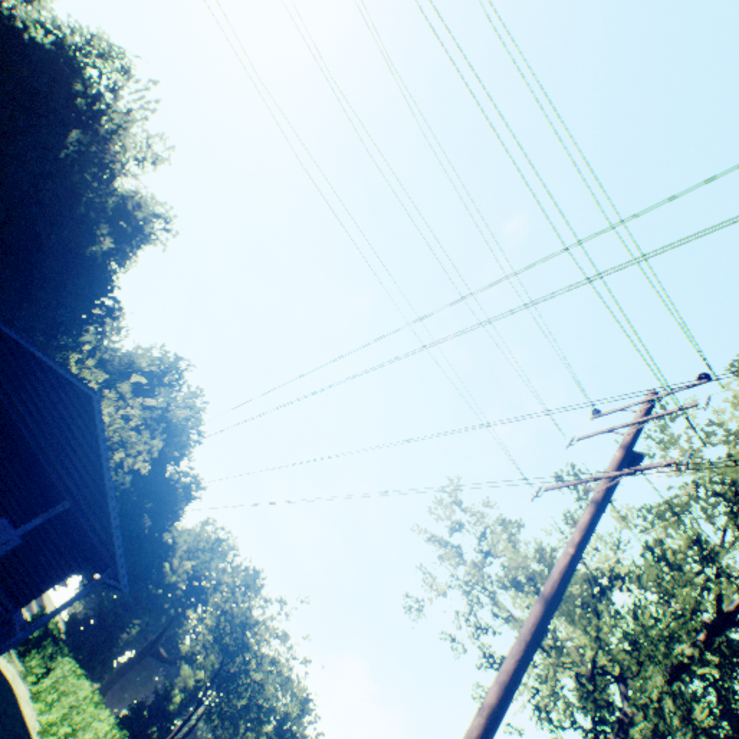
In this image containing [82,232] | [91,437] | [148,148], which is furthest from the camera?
[148,148]

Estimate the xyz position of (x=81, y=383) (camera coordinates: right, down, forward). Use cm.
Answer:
(-899, 47, 1359)

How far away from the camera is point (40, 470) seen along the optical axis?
1376cm

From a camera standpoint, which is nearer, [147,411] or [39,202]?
[39,202]

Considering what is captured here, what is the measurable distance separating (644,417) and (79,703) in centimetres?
2553

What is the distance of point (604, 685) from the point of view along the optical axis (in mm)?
11109

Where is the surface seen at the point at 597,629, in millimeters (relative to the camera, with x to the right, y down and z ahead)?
(5303, 6165, 10914)

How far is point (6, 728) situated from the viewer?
45.1 ft

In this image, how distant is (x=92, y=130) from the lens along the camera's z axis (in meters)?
43.9

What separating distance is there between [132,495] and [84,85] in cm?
4324

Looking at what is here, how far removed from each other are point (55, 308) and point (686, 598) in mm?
59876

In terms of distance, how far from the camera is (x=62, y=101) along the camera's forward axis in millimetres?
46030

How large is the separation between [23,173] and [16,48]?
1432cm

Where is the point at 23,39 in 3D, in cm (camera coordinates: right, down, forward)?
(-3149, -2966, 4123)

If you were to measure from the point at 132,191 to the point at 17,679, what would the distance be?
5529 cm

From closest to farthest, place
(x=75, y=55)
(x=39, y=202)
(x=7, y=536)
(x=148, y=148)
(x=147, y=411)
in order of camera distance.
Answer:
(x=7, y=536) < (x=39, y=202) < (x=75, y=55) < (x=148, y=148) < (x=147, y=411)

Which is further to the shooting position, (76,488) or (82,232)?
(82,232)

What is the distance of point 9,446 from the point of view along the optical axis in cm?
1618

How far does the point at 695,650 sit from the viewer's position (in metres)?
11.1

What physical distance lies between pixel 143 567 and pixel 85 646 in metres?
23.6

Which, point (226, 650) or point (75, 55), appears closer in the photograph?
point (75, 55)

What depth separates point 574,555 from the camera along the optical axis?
5.93 metres

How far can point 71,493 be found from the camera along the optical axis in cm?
1301
